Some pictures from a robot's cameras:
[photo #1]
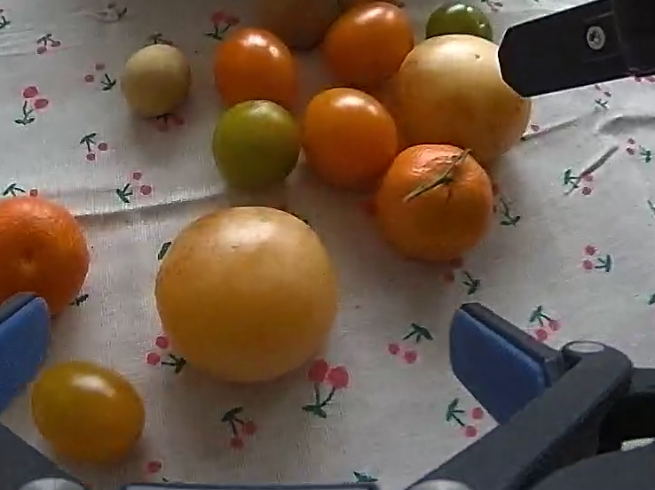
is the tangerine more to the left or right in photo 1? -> left
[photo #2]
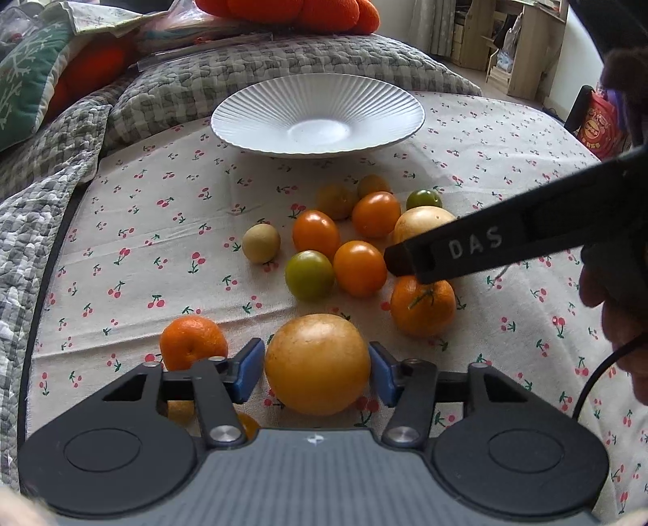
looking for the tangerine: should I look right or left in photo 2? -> left
